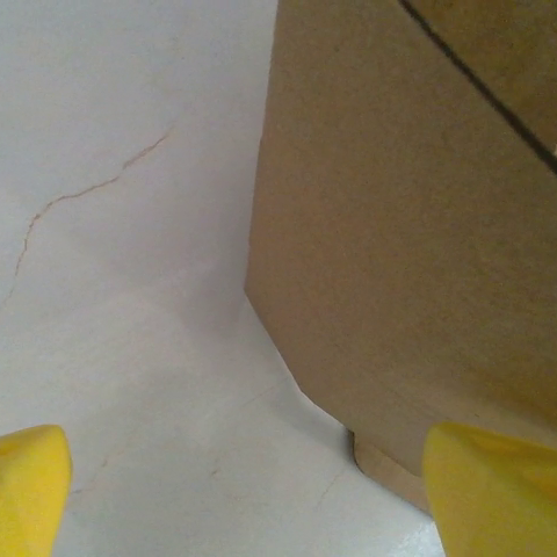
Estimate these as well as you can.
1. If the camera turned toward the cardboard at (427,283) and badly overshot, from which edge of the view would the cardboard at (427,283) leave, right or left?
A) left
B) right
A) left
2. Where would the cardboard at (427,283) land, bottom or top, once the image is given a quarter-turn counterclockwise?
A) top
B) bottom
A) top
